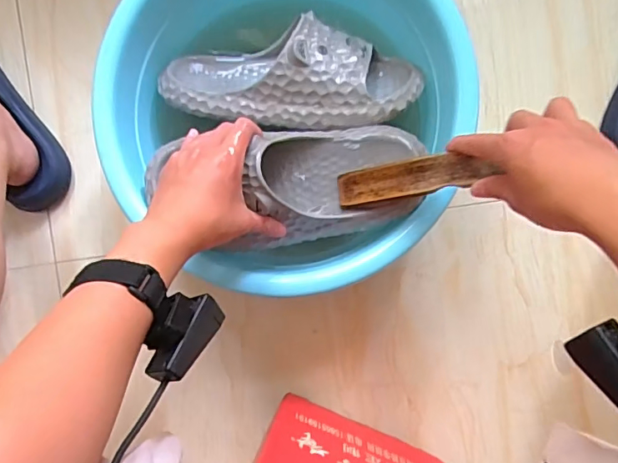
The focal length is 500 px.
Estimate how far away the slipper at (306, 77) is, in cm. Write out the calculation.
Edges: (157, 78), (423, 78)
True size across the view ≈ 29.5 cm
Size in the image = 423 - 157 = 266 px
Depth = focal length * true size / size in the image = 500 * 29.5 / 266 = 55.5 cm
